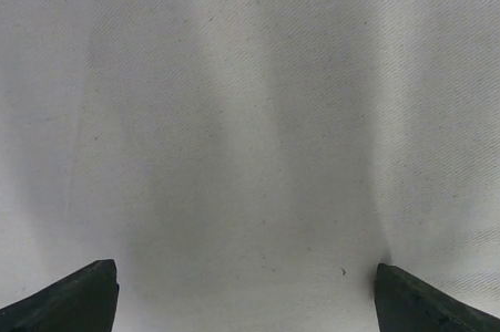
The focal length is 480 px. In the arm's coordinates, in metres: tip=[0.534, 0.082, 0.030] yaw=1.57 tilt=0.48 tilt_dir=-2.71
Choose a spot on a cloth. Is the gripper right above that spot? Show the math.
Cloth: at (251, 117)
Spot straight below the gripper: (250, 257)
Gap right in the picture ≈ 0.001 m
Gap up in the picture ≈ 0.047 m
Picture right, in the arm's axes = (cos(yaw), sin(yaw)) = (cos(1.57), sin(1.57)) = (0.001, 1.000)
Picture up, in the arm's axes = (-sin(yaw), cos(yaw)) = (-1.000, 0.001)
Move = gap right × picture right + gap up × picture up = 0.001 × (0.001, 1.000) + 0.047 × (-1.000, 0.001) = (-0.047, 0.001) m
New position = tip + move = (0.534, 0.082) + (-0.047, 0.001) = (0.487, 0.083) m
Length of the move = √((-0.047)² + 0.001²) = 0.047 m
Lined up (within 0.02 m)? 0.047 ≥ 0.02, so no
